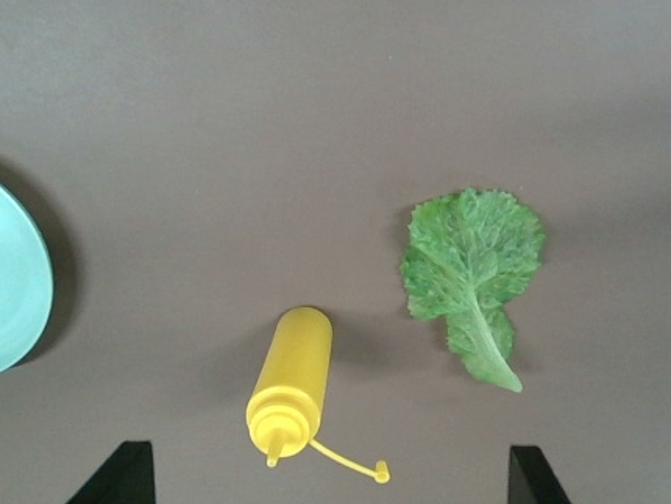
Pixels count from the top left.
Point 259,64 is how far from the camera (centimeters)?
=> Maybe 45.2 cm.
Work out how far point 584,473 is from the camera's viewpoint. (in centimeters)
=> That's 55.2 cm.
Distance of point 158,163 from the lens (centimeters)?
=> I'd say 48.0 cm.
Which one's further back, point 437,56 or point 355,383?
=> Point 355,383 is further away.
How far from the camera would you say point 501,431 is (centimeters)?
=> Maybe 54.3 cm.
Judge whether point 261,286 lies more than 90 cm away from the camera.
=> no
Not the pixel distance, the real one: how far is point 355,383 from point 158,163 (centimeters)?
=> Looks like 24.8 cm.
